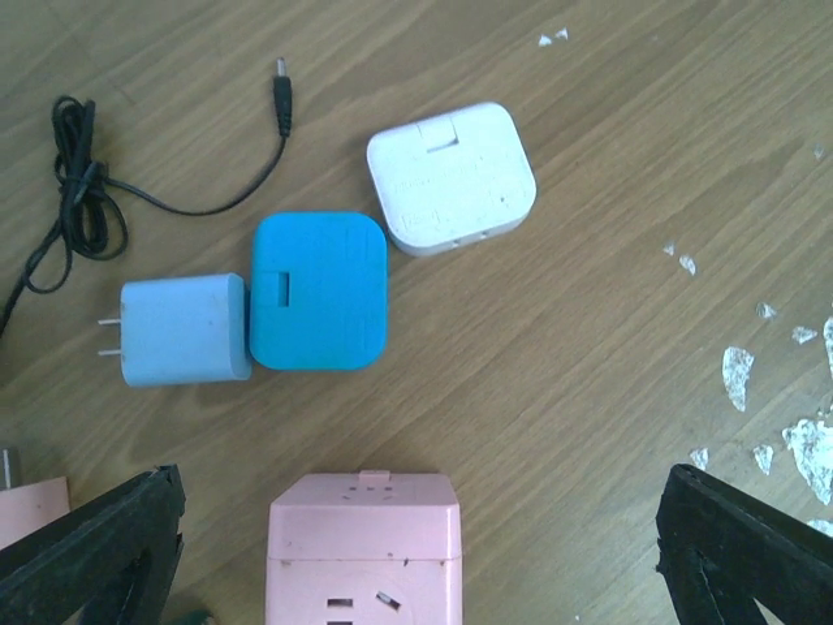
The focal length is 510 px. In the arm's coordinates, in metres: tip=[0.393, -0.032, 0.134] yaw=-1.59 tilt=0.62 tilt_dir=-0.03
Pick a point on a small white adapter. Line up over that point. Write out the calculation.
Small white adapter: at (184, 324)
Where the gripper would land: (417, 450)
Gap right in the picture ≈ -0.088 m
Gap up in the picture ≈ 0.048 m
Picture right, in the arm's axes = (cos(yaw), sin(yaw)) = (cos(-1.59), sin(-1.59)) = (-0.019, -1.000)
Picture up, in the arm's axes = (-sin(yaw), cos(yaw)) = (1.000, -0.019)
Move = gap right × picture right + gap up × picture up = -0.088 × (-0.019, -1.000) + 0.048 × (1.000, -0.019) = (0.050, 0.087) m
Goal = tip + move = (0.393, -0.032) + (0.050, 0.087) = (0.443, 0.055) m
Length of the move = √(0.050² + 0.087²) = 0.100 m
Lined up to begin with (within 0.02 m)? 0.100 ≥ 0.02, so no
